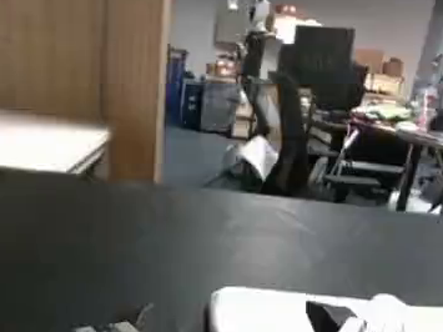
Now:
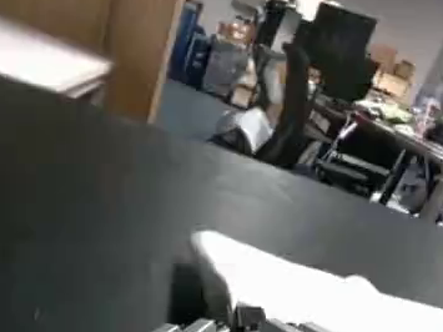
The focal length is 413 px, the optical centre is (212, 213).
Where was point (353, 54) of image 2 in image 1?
[339, 65]
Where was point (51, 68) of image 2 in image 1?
[55, 148]
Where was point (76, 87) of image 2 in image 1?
[82, 161]
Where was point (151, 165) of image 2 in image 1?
[163, 224]
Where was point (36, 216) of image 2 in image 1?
[64, 301]
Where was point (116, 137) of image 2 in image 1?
[126, 204]
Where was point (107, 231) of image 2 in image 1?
[132, 301]
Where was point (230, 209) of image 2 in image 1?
[246, 251]
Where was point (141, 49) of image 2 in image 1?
[135, 110]
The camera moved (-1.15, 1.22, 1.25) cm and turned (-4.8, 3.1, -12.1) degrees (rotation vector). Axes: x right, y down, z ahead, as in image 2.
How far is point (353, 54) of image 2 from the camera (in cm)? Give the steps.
In image 1: (339, 65)
Lens distortion: small
With the camera's turn undone = (339, 65) rotated by (4.8, -3.1, 12.1) degrees = (351, 56)
Disparity in x = 351 - 353 = -2 px, too small to triangulate
Depth: about 214.9 cm
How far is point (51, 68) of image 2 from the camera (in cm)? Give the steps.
In image 1: (55, 148)
Lens distortion: small
With the camera's turn undone = (55, 148) rotated by (4.8, -3.1, 12.1) degrees = (47, 75)
Disparity in y = 75 - 68 = 7 px, too small to triangulate
Depth: about 75.7 cm
